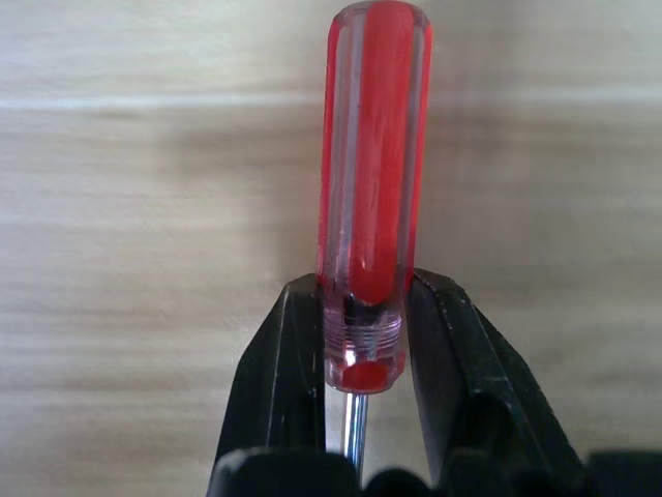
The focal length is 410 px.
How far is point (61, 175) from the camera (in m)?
0.116
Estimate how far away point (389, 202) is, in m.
0.089
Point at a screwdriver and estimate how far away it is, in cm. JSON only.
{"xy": [380, 40], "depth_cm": 8.2}
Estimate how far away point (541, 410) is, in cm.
6.3
